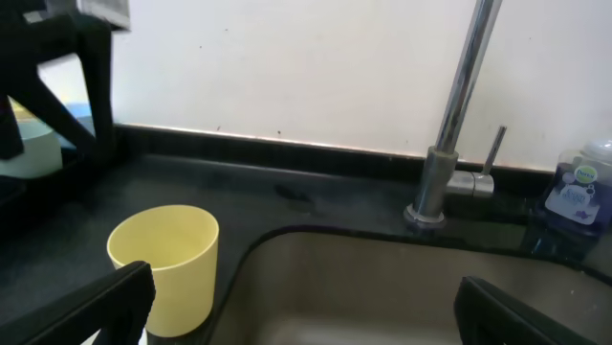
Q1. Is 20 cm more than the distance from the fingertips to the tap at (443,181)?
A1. no

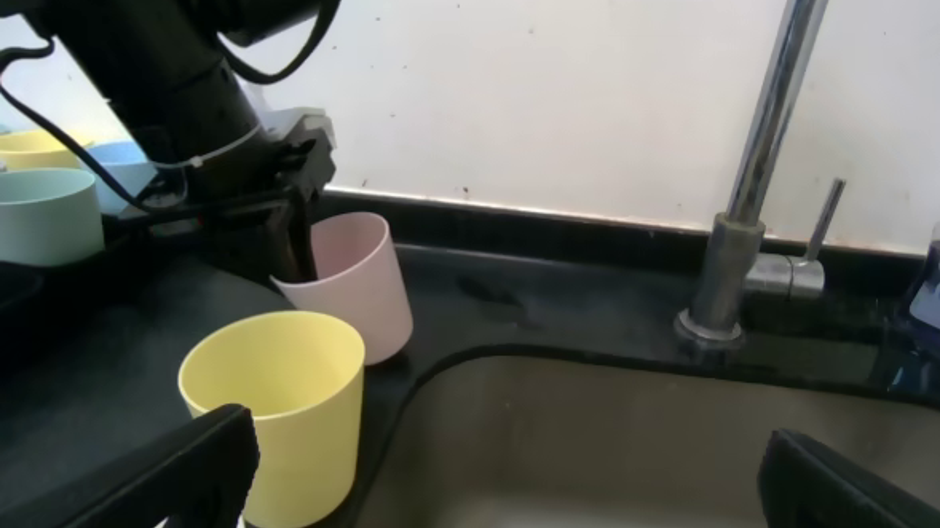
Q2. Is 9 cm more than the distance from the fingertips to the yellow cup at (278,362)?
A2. no

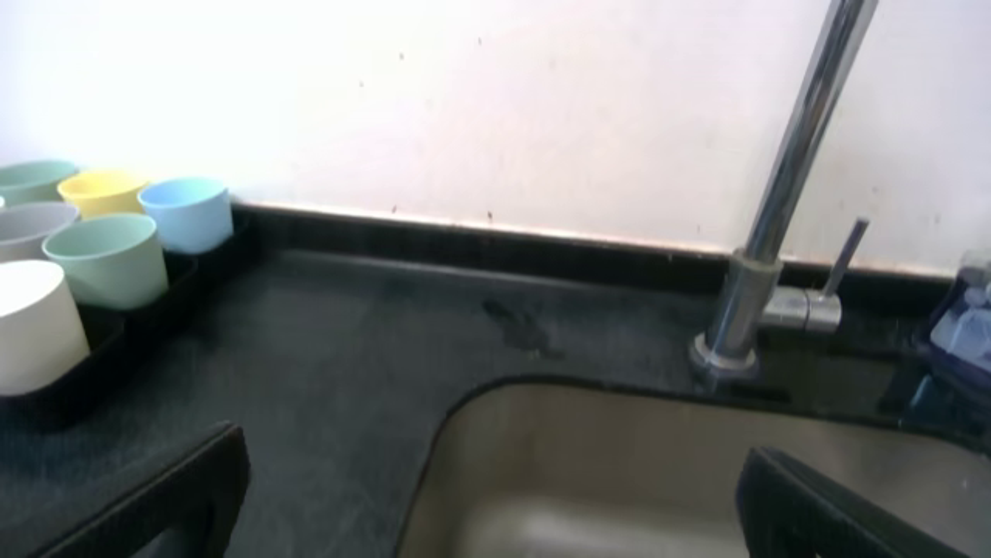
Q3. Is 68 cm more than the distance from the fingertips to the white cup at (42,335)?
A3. yes

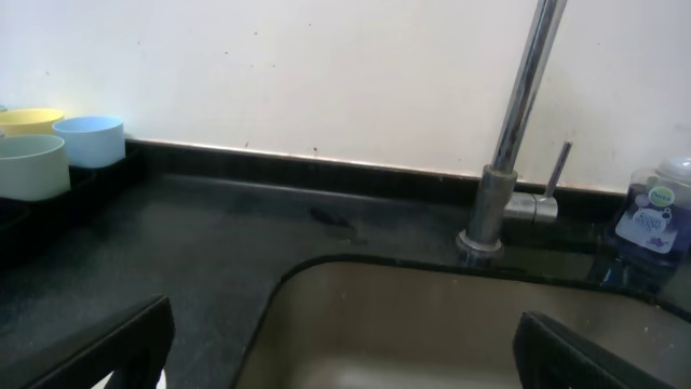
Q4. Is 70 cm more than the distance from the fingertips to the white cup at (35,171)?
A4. yes

